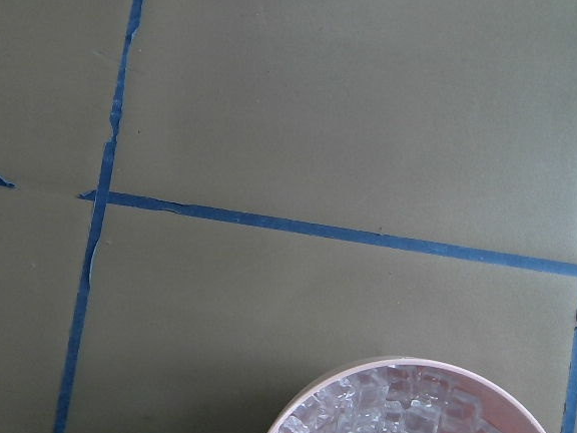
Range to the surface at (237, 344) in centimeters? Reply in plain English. Maybe 37.9 cm.
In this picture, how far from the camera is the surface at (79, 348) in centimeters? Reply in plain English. Close to 37.8 cm.
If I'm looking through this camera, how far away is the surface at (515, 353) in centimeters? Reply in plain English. Roughly 37.9 cm.
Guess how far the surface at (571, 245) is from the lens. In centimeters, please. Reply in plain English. I'd say 38.3 cm.
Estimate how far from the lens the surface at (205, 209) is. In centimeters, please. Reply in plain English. It's 38.3 cm away.
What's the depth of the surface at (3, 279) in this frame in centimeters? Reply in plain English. Estimated at 37.9 cm.
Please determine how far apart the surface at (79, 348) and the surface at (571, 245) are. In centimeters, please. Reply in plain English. I get 41.2 cm.
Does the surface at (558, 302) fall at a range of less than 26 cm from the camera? No
